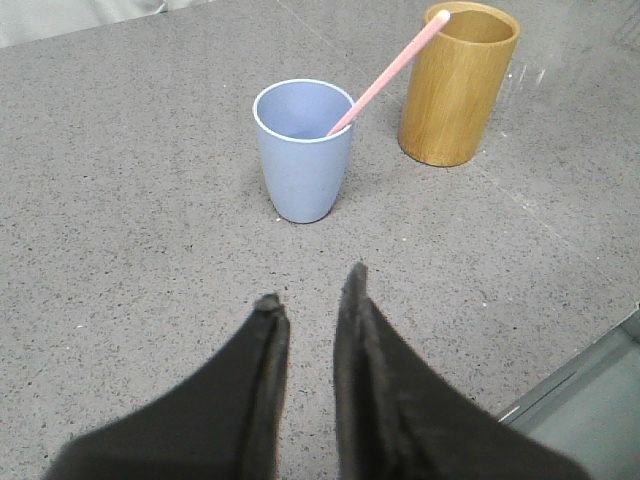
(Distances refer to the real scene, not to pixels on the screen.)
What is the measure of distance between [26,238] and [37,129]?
150mm

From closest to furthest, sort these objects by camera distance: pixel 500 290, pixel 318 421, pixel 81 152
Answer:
1. pixel 318 421
2. pixel 500 290
3. pixel 81 152

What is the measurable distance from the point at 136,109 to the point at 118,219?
16.1cm

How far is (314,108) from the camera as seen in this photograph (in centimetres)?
40.9

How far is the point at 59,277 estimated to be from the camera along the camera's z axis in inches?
15.29

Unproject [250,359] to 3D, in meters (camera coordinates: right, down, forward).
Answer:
(-0.012, 0.025, 0.087)

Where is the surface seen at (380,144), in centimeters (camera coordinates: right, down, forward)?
(6.2, -7.7, 51.3)

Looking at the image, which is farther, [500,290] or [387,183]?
[387,183]

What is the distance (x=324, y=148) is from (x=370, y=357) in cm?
27.5

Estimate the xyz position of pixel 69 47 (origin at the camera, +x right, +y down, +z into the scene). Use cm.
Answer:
(-31.1, -21.1, 61.2)

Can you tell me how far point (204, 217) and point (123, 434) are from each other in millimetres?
383

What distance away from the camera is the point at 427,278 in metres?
0.402

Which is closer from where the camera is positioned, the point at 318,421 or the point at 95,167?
the point at 318,421

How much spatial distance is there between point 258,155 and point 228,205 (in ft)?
0.240

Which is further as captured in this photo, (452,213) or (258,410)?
(452,213)

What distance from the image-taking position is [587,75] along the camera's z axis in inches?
24.39

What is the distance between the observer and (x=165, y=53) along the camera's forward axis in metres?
0.614

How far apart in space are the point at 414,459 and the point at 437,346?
0.312 metres

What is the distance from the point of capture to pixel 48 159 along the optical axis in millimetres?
477

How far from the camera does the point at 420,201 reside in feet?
1.510

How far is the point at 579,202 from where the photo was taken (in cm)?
46.8

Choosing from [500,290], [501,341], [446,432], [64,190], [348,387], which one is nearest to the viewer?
[446,432]

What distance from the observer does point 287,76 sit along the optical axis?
0.594 m
